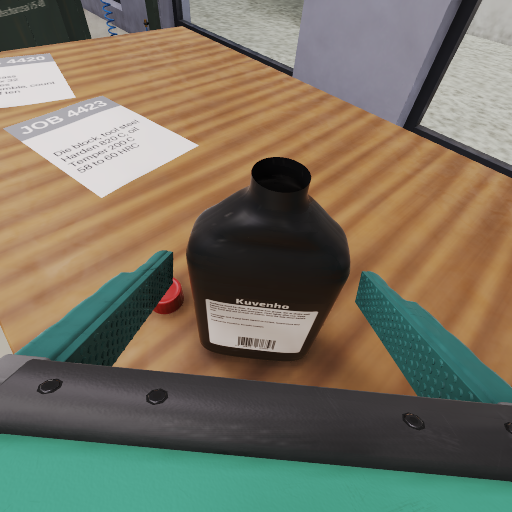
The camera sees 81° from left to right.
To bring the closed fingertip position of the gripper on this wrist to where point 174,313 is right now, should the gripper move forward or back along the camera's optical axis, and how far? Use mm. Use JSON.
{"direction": "forward", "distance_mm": 133}

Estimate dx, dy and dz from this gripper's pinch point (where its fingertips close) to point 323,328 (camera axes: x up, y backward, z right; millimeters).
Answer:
(-68, -135, 70)

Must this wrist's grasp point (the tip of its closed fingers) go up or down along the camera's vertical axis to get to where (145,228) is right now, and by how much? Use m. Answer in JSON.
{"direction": "up", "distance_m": 0.054}

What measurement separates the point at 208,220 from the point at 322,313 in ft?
0.373

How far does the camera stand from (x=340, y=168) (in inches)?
21.86

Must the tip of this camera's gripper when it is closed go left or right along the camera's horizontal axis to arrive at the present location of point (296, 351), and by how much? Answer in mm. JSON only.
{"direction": "right", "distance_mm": 32}

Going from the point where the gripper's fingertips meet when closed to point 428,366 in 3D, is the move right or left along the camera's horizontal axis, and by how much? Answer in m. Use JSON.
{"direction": "right", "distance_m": 0.062}

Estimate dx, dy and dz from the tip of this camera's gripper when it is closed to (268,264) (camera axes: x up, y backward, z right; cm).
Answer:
(0.9, 1.6, 0.1)

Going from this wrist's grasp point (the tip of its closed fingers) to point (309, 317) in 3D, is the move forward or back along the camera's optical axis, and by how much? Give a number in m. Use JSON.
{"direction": "forward", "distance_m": 0.027}

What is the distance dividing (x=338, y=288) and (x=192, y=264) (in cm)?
10.3

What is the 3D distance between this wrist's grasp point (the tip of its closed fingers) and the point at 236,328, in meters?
0.073

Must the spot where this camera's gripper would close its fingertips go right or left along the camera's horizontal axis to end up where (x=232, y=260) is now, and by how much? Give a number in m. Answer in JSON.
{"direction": "left", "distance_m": 0.022}

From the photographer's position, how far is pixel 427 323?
0.138 m

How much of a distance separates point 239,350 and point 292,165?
0.190 m

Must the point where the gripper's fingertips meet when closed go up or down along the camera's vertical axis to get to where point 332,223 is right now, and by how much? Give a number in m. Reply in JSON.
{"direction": "up", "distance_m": 0.037}

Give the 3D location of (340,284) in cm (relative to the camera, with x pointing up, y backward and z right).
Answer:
(-2.0, -20.6, 5.8)

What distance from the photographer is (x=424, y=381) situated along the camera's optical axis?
12.3 cm

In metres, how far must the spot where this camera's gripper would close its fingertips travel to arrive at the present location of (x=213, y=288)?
0.039

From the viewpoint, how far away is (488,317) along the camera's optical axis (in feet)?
1.210

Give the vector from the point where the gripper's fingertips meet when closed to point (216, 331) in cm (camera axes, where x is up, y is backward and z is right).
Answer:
(-5.3, -6.0, -4.2)
